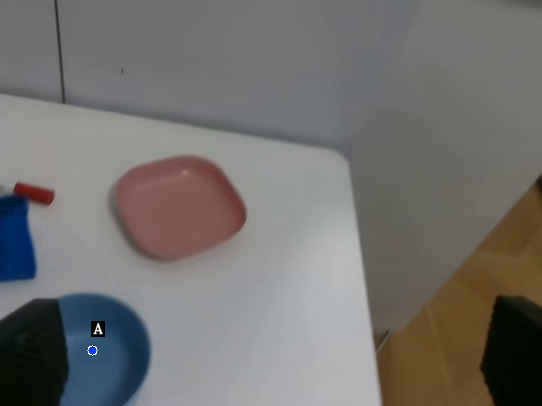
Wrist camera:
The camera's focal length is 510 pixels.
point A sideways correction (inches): left 6.0
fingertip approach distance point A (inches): 10.8
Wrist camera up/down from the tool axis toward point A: down
